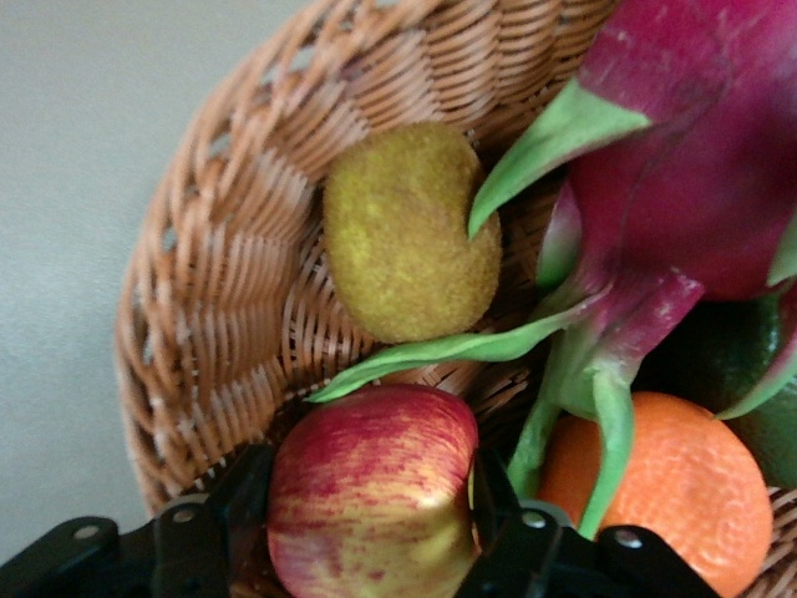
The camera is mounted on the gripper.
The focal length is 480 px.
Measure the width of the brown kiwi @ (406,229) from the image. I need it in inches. 1.7in
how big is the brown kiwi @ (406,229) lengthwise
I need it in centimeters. 6.2cm
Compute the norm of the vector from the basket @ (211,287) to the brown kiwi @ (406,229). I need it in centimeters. 5.7cm
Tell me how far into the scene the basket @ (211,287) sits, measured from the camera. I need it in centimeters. 13.5cm
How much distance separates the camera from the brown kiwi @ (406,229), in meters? 0.135m
